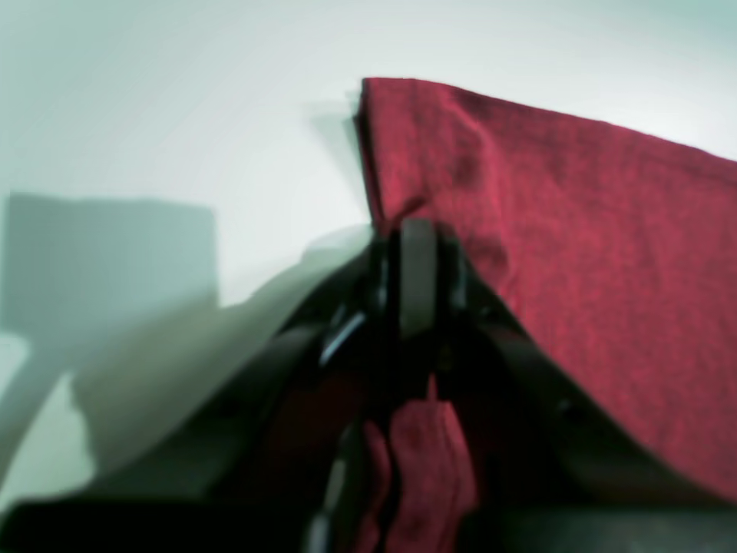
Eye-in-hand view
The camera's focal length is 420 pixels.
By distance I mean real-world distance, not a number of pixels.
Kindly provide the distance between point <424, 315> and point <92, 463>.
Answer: My estimate is 91 mm.
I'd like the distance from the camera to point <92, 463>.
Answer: About 111 mm.
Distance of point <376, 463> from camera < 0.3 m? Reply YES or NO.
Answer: YES
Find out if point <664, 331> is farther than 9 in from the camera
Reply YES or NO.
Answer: NO
